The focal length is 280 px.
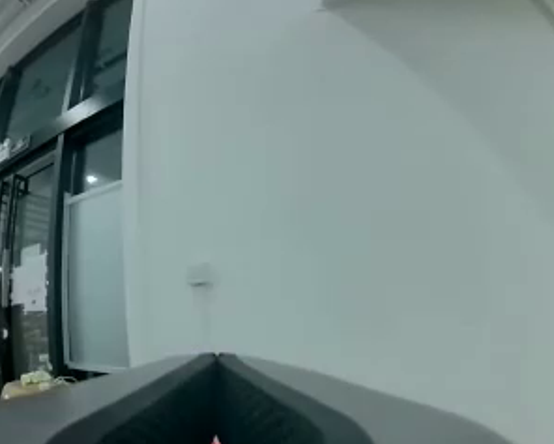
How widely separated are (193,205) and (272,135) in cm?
43.2

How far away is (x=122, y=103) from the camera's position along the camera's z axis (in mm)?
1761

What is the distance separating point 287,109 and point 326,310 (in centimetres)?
78.4

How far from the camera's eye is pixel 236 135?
114.9 centimetres

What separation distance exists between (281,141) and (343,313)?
0.675 meters

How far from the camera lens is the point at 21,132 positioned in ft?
7.608

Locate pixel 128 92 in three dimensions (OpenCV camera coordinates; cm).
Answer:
(-83.0, -75.3, 137.4)

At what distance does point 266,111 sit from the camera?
114.1 cm

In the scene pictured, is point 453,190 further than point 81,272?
No

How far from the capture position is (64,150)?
1820 millimetres

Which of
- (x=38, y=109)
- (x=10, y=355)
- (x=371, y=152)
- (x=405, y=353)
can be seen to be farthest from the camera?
(x=38, y=109)

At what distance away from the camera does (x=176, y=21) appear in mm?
1417

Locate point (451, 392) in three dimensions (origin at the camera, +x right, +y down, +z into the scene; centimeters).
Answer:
(58.4, 54.0, 79.4)

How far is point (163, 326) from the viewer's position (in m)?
1.056

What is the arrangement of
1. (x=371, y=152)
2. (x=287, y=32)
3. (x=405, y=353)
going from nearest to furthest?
1. (x=405, y=353)
2. (x=371, y=152)
3. (x=287, y=32)

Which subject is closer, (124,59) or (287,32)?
(287,32)

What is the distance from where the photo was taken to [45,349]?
60.23 inches

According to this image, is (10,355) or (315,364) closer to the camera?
(315,364)

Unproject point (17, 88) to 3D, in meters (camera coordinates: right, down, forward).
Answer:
(-3.497, -1.884, 2.637)

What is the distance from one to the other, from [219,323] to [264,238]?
1.183ft

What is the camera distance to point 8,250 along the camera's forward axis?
1.800m

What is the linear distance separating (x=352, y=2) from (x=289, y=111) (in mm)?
684

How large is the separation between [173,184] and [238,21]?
0.946m
